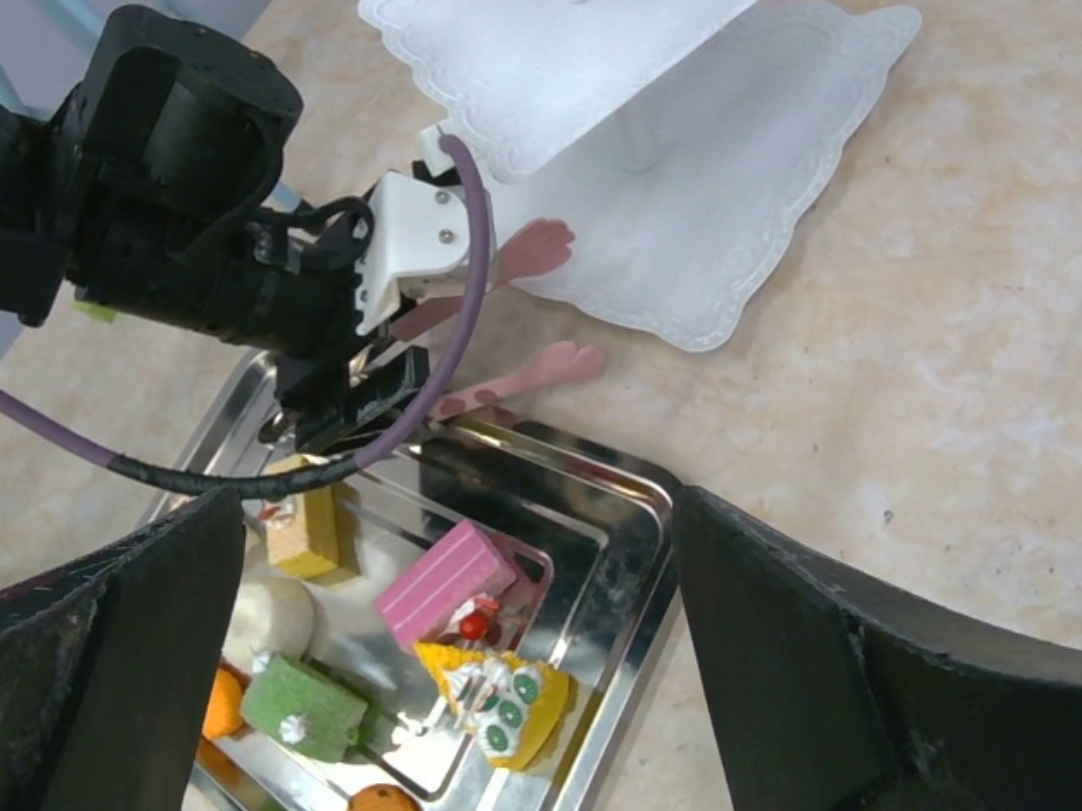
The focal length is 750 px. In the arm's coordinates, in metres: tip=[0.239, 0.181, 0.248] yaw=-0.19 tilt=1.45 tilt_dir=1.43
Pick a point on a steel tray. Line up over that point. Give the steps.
Steel tray: at (550, 490)
Where the gripper would land: (679, 707)
Error right in the picture ≈ -0.052 m
Error up in the picture ≈ 0.114 m
Picture right, in the arm's axes = (cos(yaw), sin(yaw)) = (cos(-0.19), sin(-0.19)) = (0.982, -0.189)
Picture up, in the arm's axes = (-sin(yaw), cos(yaw)) = (0.189, 0.982)
Move = error right * picture right + error up * picture up = -0.052 * (0.982, -0.189) + 0.114 * (0.189, 0.982) = (-0.030, 0.122) m
Goal = tip + move = (0.239, 0.181) + (-0.030, 0.122) = (0.209, 0.303) m
Length of the move = sqrt((-0.030)^2 + 0.122^2) = 0.126 m
Lined up before moving (within 0.02 m)? 0.126 >= 0.02, so no
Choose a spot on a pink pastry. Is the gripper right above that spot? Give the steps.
Pink pastry: at (464, 569)
Where the gripper would land: (679, 707)
Error right in the picture ≈ -0.091 m
Error up in the picture ≈ 0.068 m
Picture right, in the arm's axes = (cos(yaw), sin(yaw)) = (cos(-0.19), sin(-0.19)) = (0.982, -0.189)
Picture up, in the arm's axes = (-sin(yaw), cos(yaw)) = (0.189, 0.982)
Move = error right * picture right + error up * picture up = -0.091 * (0.982, -0.189) + 0.068 * (0.189, 0.982) = (-0.077, 0.084) m
Goal = tip + move = (0.239, 0.181) + (-0.077, 0.084) = (0.162, 0.265) m
Length of the move = sqrt((-0.077)^2 + 0.084^2) = 0.114 m
Lined up (within 0.02 m)? 0.114 >= 0.02, so no
